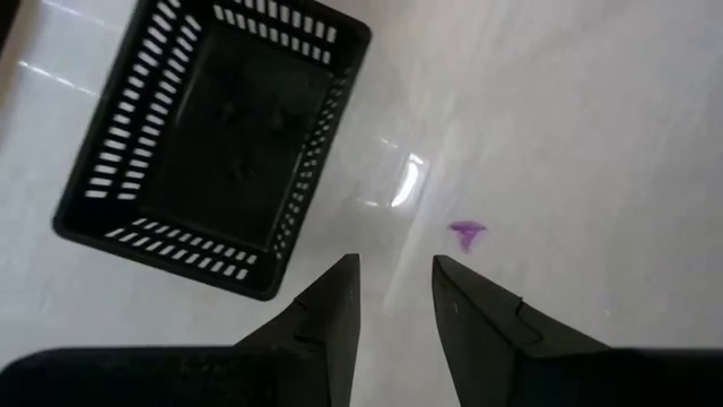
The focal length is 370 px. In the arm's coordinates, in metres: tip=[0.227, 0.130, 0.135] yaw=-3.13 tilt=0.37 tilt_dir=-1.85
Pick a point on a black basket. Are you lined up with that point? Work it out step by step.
Black basket: at (197, 171)
Where the gripper would land: (357, 236)
Gap right in the picture ≈ -0.103 m
Gap up in the picture ≈ 0.043 m
Picture right, in the arm's axes = (cos(yaw), sin(yaw)) = (cos(-3.13), sin(-3.13)) = (-1.000, -0.012)
Picture up, in the arm's axes = (-sin(yaw), cos(yaw)) = (0.012, -1.000)
Move = gap right * picture right + gap up * picture up = -0.103 * (-1.000, -0.012) + 0.043 * (0.012, -1.000) = (0.104, -0.042) m
New position = tip + move = (0.227, 0.130) + (0.104, -0.042) = (0.331, 0.088) m
Length of the move = sqrt(0.104^2 + (-0.042)^2) = 0.112 m
Lined up (within 0.02 m)? 0.112 >= 0.02, so no
